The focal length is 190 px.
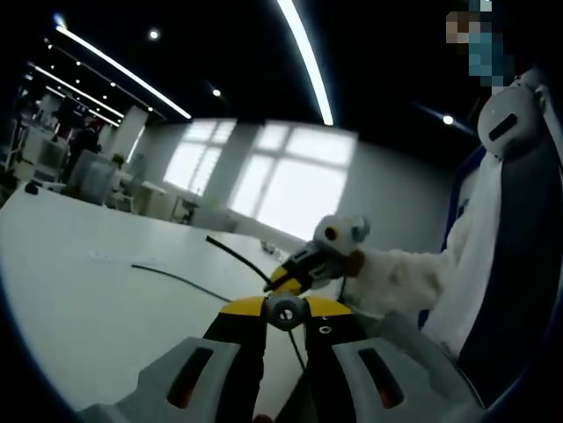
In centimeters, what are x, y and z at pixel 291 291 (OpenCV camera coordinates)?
(1.1, 11.5, 25.8)

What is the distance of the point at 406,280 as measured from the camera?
29.2 cm

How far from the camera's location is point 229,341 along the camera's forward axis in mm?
65

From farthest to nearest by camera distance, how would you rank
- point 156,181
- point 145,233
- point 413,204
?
point 156,181
point 413,204
point 145,233

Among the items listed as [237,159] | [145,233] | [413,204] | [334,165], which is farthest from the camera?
[237,159]

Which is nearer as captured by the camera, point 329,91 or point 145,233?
point 145,233

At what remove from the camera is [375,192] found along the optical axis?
2.260 meters

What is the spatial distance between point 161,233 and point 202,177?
100.70 inches

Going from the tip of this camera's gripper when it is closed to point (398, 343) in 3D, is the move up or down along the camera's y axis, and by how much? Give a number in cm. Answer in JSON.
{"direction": "down", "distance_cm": 14.6}

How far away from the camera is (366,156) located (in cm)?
236.9

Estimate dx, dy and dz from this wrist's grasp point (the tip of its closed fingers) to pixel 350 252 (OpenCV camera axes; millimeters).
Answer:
(106, 7, 175)

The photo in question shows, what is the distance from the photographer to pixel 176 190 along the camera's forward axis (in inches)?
131.58

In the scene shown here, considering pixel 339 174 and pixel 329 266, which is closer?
pixel 329 266

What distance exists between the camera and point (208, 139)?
129.85 inches

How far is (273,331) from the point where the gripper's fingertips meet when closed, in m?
0.441

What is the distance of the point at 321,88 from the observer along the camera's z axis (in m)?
1.678

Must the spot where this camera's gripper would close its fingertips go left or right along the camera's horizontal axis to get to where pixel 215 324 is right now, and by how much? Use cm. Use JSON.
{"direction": "left", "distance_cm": 3.7}

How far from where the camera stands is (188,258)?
0.735 metres

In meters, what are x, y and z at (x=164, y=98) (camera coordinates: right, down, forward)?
(-2.291, -2.186, 2.497)

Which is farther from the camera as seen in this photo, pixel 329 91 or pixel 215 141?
pixel 215 141

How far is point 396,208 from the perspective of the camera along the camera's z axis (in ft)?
7.000

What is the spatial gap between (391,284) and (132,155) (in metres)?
6.239

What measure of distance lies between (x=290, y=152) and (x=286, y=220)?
3.391 ft

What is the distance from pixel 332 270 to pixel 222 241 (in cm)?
120.1

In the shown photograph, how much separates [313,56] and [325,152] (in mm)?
1465

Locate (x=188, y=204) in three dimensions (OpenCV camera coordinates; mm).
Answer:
(-1572, -135, 2784)

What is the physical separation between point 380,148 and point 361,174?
514 mm
